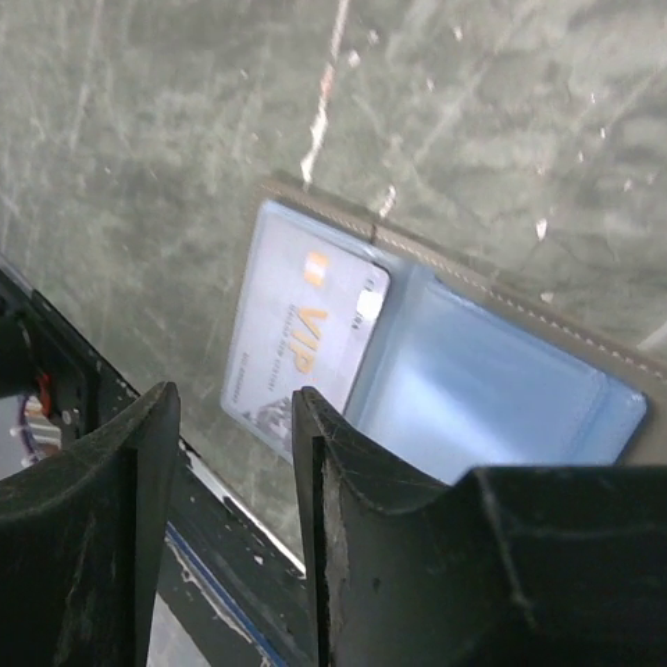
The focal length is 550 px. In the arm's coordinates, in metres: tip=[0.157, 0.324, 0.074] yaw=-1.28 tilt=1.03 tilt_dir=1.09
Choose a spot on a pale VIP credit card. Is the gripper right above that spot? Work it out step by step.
Pale VIP credit card: pixel (311, 298)
Where the gripper would land: (366, 357)
Gap right in the picture ≈ -0.024 m
Gap up in the picture ≈ 0.017 m
Picture right, in the arm's axes = (cos(yaw), sin(yaw)) = (cos(-1.28), sin(-1.28)) = (0.287, -0.958)
Picture up, in the arm's axes = (-sin(yaw), cos(yaw)) = (0.958, 0.287)
Move = gap right * picture right + gap up * picture up = -0.024 * (0.287, -0.958) + 0.017 * (0.958, 0.287) = (0.009, 0.028) m
Goal = tip + move = (0.157, 0.324) + (0.009, 0.028) = (0.166, 0.352) m
Distance to move = sqrt(0.009^2 + 0.028^2) = 0.029 m
Lined up (within 0.02 m)? 0.029 >= 0.02, so no
